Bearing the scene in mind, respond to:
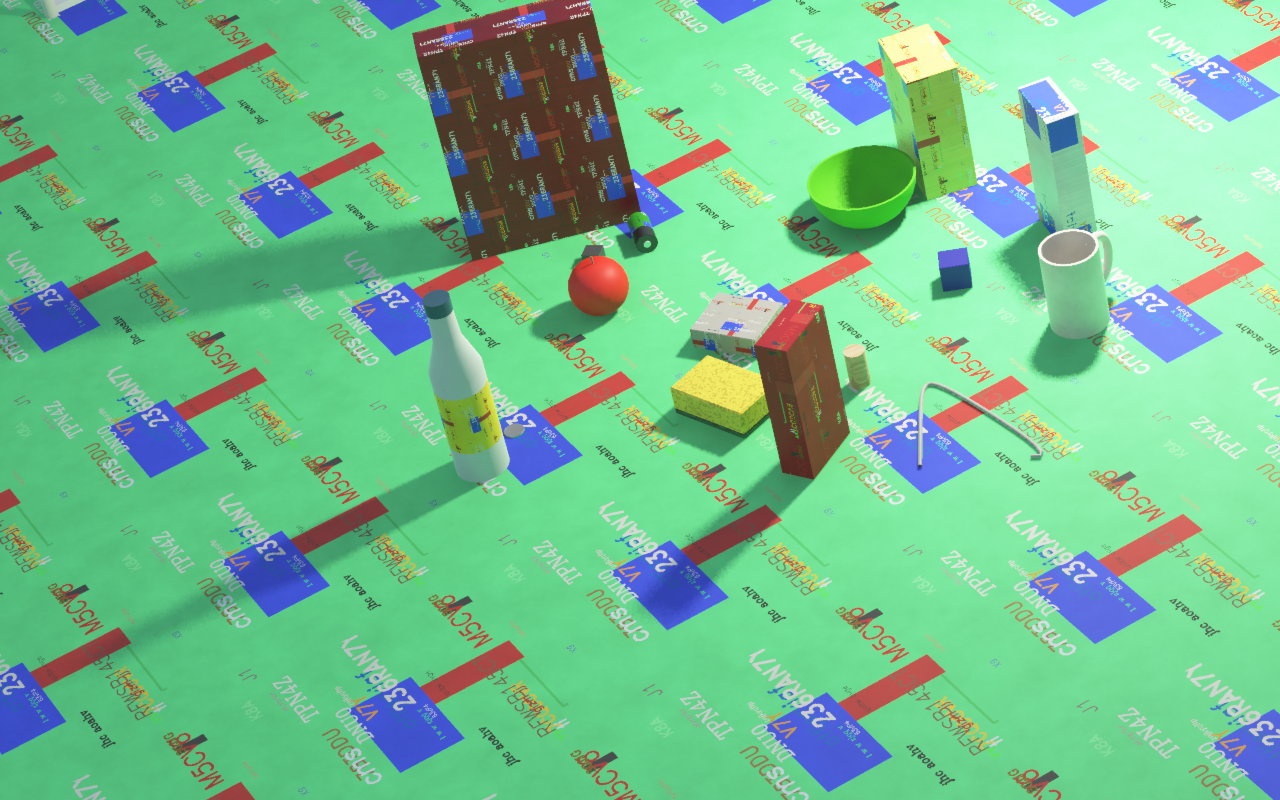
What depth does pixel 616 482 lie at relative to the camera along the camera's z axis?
4.336 m

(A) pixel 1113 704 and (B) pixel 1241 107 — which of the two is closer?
(A) pixel 1113 704

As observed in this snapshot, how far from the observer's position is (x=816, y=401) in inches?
167.13

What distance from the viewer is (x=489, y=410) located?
434.2 centimetres

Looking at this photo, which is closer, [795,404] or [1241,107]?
[795,404]

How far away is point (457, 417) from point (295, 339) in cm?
40.1

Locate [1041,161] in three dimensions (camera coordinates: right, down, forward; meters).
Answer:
(0.447, -0.265, 4.465)

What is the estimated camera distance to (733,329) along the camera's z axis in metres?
4.467

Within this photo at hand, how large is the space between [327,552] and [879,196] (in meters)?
0.799

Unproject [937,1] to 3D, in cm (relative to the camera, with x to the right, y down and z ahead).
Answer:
(36.8, -49.3, 496.3)

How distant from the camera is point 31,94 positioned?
17.099 feet

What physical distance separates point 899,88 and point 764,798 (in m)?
1.021

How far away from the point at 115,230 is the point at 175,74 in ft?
1.114

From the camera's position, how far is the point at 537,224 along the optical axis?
4701mm

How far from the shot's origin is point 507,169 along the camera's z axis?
4.650m

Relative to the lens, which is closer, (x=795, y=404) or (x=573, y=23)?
(x=795, y=404)

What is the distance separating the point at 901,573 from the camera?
4126 millimetres

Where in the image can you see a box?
(928, 110)
